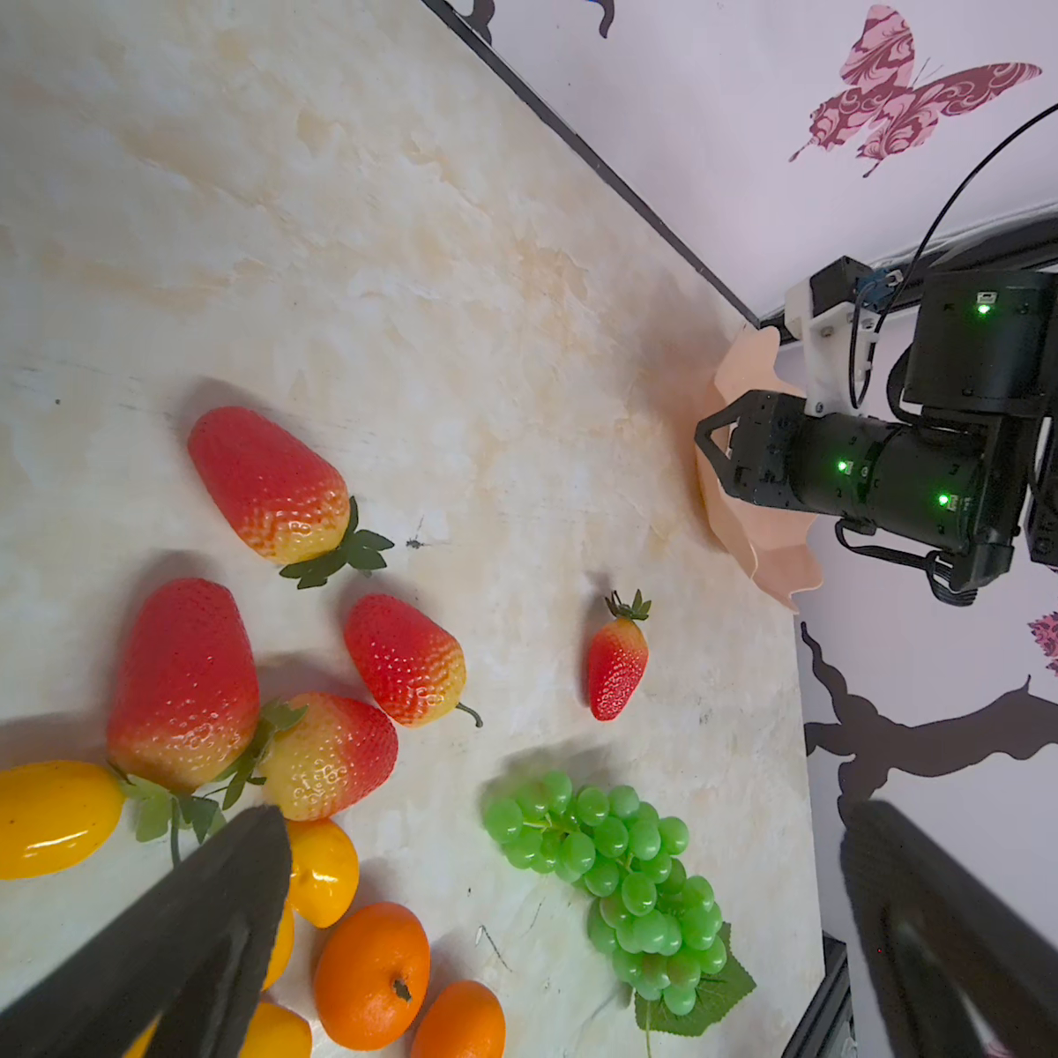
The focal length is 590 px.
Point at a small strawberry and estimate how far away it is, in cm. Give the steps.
Position in the image: (407, 655)
Edges: (377, 594), (438, 717)
Size in pixels = √((438 − 377)² + (717 − 594)²) = 137 px
Actual size ≈ 5.4 cm
Depth = focal length × actual size / size in pixels = 590 × 5.4 / 137 = 23.3 cm
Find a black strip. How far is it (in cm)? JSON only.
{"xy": [1024, 244], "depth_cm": 68.0}
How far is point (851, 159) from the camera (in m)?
0.573
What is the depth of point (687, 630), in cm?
49.8
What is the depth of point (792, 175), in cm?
58.3
